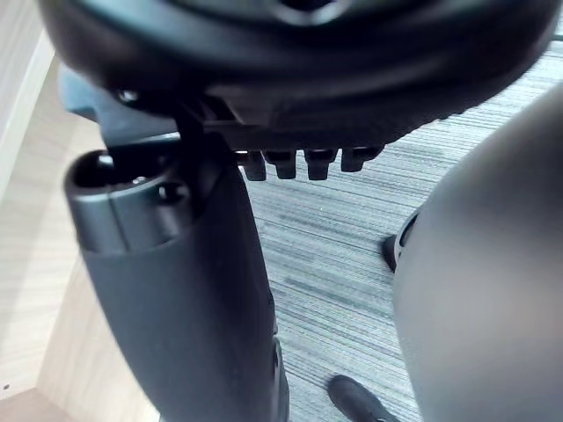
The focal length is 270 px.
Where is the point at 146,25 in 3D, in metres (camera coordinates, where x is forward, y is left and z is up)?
(0.036, 0.019, 0.026)

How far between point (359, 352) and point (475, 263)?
20.99 inches

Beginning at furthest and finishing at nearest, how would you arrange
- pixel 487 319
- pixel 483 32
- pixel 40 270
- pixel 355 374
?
pixel 40 270 > pixel 355 374 > pixel 487 319 > pixel 483 32

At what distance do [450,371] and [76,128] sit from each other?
2.698 ft

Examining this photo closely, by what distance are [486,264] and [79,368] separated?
920 mm

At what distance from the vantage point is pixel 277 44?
0.040 m

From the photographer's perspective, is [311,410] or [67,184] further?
[311,410]

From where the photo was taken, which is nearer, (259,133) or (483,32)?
(483,32)

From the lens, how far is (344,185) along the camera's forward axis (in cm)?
63.5

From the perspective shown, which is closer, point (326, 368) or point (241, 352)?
point (241, 352)

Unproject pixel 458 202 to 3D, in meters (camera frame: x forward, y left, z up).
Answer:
(0.147, -0.095, 0.006)

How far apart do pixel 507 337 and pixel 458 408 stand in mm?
43

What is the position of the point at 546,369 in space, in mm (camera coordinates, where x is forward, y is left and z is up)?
(91, -92, -56)

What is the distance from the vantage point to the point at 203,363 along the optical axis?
0.063 meters

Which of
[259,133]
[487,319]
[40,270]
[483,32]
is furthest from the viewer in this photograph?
[40,270]

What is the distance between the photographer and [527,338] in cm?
9.8

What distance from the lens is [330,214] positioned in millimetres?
633

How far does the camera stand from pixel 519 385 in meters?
0.097

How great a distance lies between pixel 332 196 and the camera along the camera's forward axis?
637 mm

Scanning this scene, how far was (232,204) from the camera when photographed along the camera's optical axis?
0.066 m

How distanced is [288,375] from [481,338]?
0.592m

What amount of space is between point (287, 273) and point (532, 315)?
0.560 meters

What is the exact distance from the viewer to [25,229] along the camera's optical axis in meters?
0.582
